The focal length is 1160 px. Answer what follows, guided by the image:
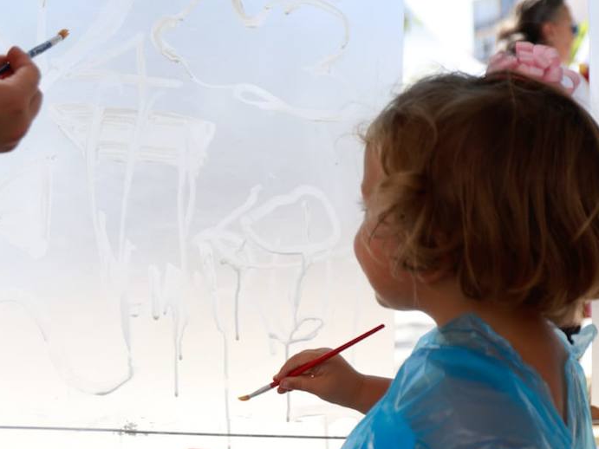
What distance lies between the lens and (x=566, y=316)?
1.35 m

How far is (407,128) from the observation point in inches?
50.6

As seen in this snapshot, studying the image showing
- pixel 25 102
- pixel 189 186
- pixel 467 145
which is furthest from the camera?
pixel 189 186

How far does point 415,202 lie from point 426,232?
0.11 feet

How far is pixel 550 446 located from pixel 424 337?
21 centimetres

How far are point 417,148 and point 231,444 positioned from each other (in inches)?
66.8

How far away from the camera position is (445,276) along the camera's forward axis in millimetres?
1281

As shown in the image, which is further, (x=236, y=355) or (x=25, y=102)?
(x=236, y=355)

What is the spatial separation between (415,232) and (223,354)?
1.63 meters

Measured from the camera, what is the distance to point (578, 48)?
46.2 feet

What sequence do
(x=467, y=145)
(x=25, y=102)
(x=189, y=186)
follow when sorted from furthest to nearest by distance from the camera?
(x=189, y=186) → (x=467, y=145) → (x=25, y=102)

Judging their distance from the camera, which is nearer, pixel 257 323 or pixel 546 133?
pixel 546 133

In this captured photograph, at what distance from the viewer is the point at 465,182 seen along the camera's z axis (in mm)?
1225

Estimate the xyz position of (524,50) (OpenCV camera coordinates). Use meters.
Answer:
(0.63, -0.49, 3.36)

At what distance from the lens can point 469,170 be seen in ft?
4.02

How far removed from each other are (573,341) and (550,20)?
2759 mm

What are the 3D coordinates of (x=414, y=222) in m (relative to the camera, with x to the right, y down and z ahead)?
(0.12, 0.00, 1.24)

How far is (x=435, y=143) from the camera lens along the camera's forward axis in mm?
1243

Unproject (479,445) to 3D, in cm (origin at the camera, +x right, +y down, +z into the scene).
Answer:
(18, 22, 114)

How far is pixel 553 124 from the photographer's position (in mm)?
1260

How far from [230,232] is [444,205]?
1622mm

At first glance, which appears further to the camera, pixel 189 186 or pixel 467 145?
pixel 189 186

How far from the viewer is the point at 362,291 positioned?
2920 mm
